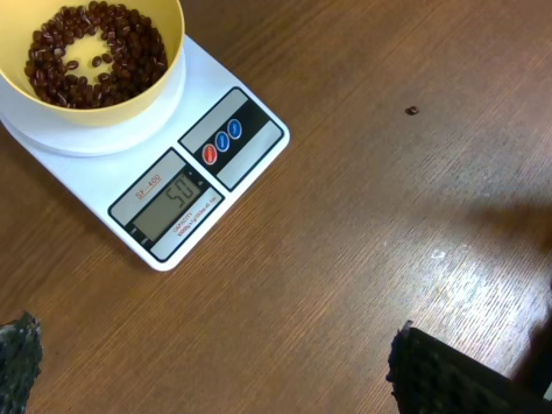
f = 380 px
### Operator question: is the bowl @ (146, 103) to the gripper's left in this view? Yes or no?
yes

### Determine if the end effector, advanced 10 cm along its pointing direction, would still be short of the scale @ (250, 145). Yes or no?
yes

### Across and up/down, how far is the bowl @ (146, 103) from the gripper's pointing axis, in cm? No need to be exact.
left: 5 cm, up: 3 cm

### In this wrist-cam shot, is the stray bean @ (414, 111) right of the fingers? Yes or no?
yes

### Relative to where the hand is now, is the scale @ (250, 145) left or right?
right

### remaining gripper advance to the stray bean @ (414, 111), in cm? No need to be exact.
approx. 27 cm

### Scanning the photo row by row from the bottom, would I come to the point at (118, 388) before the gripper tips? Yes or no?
yes

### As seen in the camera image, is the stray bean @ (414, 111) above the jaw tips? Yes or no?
yes

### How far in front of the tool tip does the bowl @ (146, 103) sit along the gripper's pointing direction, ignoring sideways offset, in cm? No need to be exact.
approx. 18 cm

